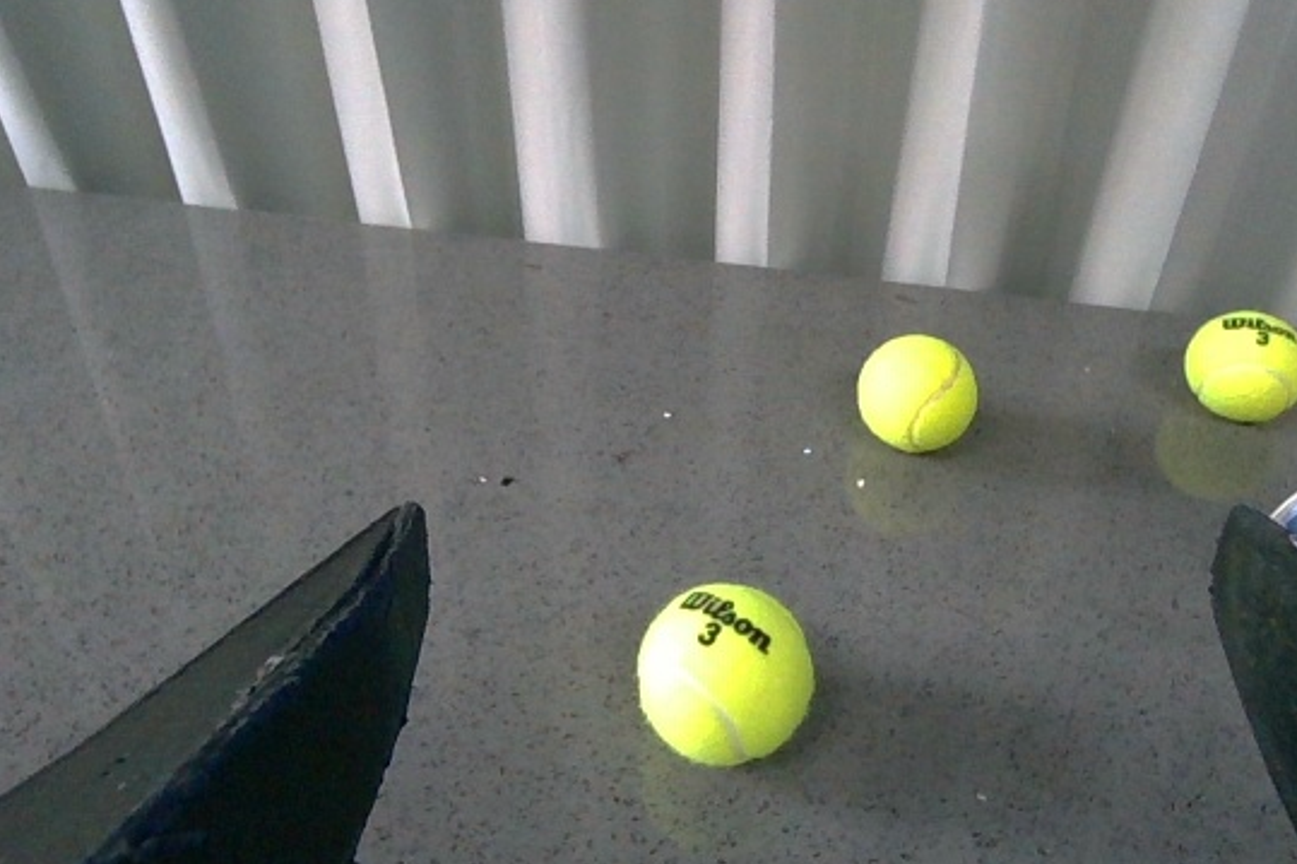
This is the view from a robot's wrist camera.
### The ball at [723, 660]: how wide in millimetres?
The ball at [723, 660]: about 66 mm.

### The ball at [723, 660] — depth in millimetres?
It's about 352 mm away.

